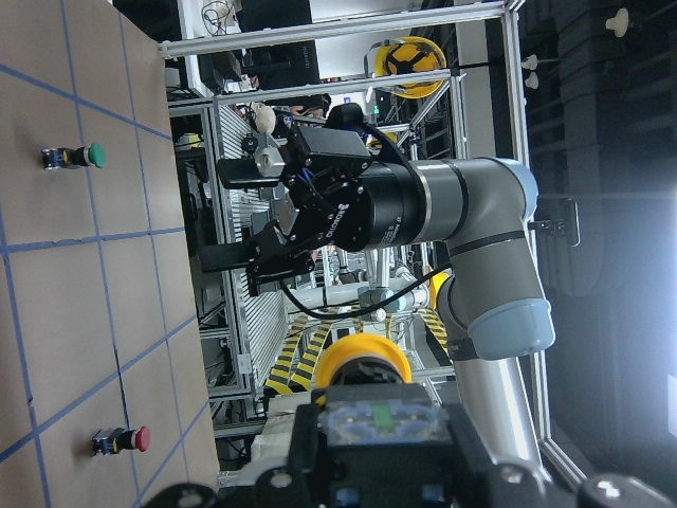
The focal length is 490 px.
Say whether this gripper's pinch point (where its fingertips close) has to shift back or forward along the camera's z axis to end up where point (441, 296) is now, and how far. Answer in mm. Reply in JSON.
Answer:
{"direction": "forward", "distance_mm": 373}

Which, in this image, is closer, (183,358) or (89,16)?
(89,16)

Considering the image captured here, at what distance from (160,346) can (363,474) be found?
100.5 cm

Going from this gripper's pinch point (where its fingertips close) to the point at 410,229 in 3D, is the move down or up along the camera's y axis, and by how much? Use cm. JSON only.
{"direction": "up", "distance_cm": 7.8}

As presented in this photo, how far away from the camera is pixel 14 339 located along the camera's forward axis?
2.097 feet

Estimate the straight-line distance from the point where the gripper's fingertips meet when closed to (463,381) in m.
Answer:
0.42

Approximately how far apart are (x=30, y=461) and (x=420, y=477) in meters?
0.70

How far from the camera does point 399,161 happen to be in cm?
40.1

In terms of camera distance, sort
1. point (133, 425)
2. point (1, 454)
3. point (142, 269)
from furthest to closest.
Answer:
point (142, 269), point (133, 425), point (1, 454)

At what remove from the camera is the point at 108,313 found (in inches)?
34.09

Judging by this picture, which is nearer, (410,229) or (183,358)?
(410,229)

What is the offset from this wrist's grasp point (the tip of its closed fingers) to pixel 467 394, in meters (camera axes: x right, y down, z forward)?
(0.128, 0.101, 0.392)

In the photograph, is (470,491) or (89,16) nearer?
(470,491)

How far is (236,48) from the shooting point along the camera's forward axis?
124.4 cm

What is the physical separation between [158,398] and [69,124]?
0.56 meters

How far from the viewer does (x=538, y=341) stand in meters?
0.42

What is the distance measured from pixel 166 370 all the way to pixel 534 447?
0.80 metres

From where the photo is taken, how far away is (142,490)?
90.3cm

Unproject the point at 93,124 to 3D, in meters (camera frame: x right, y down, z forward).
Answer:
(-0.451, -0.233, 0.883)

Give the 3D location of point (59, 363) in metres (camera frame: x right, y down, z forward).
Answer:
(-0.421, 0.164, 0.725)

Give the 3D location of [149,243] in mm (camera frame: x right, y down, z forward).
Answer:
(-416, -20, 1053)

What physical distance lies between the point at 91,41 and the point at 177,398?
0.75 metres

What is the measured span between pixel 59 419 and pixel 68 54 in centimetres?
59.2

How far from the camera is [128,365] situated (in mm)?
911

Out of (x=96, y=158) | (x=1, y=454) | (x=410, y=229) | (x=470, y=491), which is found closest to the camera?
(x=470, y=491)

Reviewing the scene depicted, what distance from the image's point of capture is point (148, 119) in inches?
43.85

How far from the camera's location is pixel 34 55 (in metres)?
0.74
